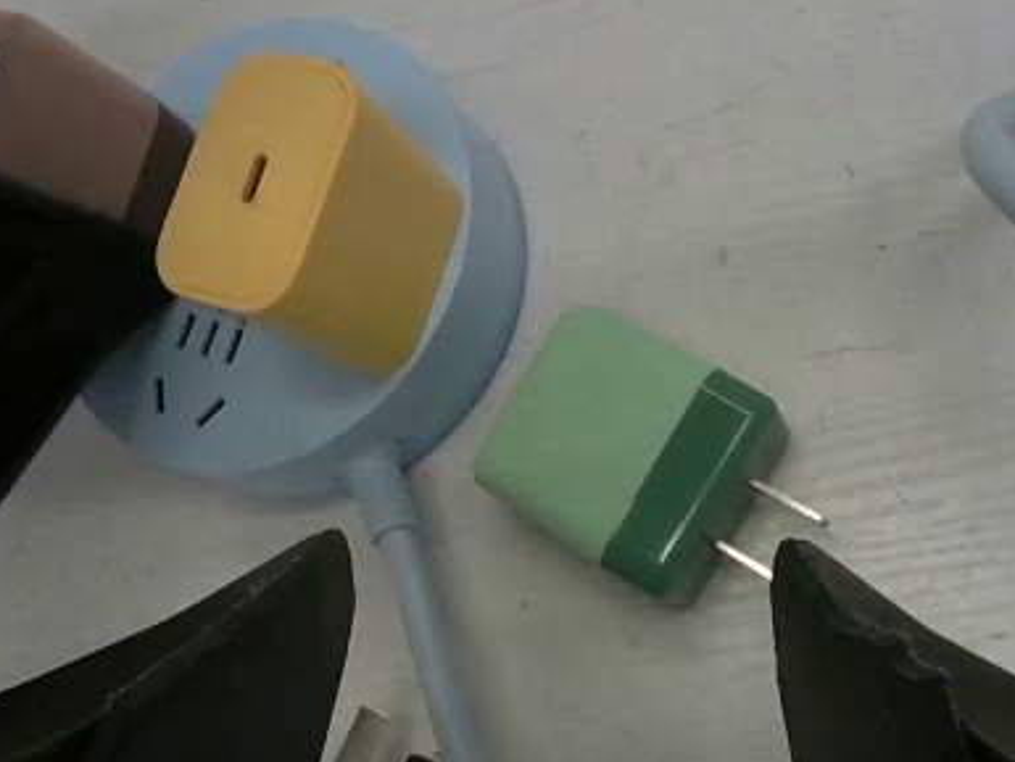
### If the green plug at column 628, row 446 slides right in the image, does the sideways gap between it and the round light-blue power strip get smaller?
No

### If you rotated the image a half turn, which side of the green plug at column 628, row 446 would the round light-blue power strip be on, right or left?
Right

